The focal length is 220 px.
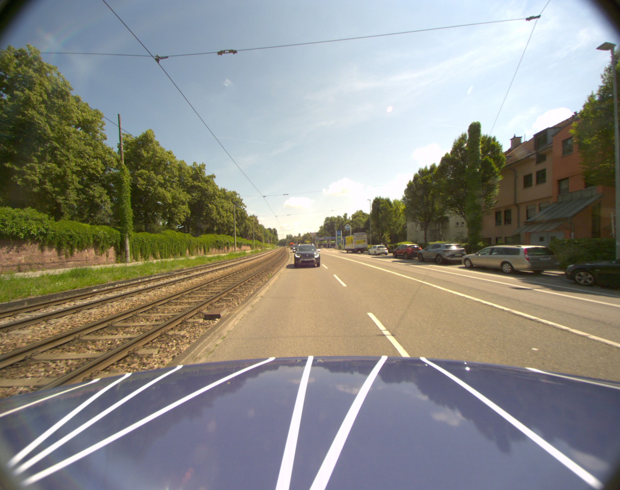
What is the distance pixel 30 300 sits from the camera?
6500 mm

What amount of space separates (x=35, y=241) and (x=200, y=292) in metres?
12.8

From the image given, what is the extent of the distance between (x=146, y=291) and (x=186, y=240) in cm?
2084

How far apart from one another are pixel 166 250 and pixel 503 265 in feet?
94.3

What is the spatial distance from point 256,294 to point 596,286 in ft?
39.6

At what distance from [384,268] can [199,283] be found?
1076 centimetres

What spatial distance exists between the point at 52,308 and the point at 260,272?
8887 mm

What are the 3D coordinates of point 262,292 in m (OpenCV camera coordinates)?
(-1.72, 1.55, 7.59)

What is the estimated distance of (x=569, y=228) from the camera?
13.6 meters

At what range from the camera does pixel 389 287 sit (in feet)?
26.2

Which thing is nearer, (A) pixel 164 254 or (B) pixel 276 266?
(B) pixel 276 266

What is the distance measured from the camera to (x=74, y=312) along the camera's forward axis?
236 inches

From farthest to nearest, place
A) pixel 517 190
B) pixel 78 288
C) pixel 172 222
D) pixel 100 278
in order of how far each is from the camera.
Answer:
pixel 172 222
pixel 517 190
pixel 100 278
pixel 78 288

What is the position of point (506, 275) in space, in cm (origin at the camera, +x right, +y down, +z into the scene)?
(1024, 148, 1142)

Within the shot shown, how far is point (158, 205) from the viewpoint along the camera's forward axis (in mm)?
28692

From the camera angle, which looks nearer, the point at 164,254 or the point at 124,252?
the point at 124,252

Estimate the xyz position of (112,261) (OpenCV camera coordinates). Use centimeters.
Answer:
(-1602, 110, 1753)

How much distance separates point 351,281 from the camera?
9267 mm

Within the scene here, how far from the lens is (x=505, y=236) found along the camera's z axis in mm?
21766

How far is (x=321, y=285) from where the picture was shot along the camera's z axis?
8.63 metres

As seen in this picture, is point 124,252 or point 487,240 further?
point 487,240

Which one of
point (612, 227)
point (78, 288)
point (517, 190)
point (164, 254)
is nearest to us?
point (78, 288)

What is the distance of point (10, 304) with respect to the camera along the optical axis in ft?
20.1
